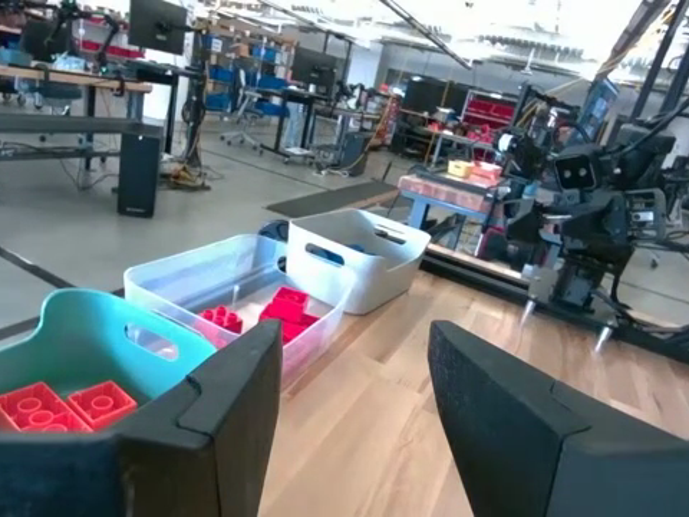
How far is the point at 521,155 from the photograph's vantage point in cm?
161.6

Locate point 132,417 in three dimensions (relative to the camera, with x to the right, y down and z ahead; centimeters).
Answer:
(-2.9, 2.2, 6.2)

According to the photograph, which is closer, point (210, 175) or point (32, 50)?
point (32, 50)

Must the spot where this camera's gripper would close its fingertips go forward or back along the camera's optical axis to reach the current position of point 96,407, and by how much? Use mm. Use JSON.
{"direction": "forward", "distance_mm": 185}

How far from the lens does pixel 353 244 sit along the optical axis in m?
0.71

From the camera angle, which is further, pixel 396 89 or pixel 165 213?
pixel 396 89

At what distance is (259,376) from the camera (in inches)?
3.11

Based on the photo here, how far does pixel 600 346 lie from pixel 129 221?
3126mm

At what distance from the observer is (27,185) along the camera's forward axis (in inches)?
131.60

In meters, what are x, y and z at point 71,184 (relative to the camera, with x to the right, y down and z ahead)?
(-2.195, -0.593, 3.608)

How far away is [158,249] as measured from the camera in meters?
2.84

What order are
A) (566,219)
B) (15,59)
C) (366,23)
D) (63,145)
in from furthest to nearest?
(366,23)
(63,145)
(15,59)
(566,219)

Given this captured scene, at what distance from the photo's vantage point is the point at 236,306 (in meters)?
0.51

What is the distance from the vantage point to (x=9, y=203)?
2.98m

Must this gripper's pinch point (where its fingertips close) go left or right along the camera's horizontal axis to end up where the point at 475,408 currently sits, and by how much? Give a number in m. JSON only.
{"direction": "right", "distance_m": 0.019}

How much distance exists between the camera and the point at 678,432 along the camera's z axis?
482 mm

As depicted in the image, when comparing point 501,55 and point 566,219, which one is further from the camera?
point 501,55

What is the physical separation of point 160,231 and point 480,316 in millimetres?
2849

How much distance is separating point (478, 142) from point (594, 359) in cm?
418.2

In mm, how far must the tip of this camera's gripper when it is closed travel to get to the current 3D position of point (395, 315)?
488

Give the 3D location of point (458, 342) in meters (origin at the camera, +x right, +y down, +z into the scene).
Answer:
(0.022, 0.017, 0.093)

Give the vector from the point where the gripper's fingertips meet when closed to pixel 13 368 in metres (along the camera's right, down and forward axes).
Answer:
(-0.221, 0.052, 0.180)

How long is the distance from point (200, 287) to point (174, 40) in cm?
410.4

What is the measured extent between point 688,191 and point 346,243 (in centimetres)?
42.8

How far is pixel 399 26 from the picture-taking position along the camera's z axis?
194.81 inches

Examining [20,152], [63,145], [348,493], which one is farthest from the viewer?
[63,145]

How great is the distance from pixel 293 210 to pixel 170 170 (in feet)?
3.84
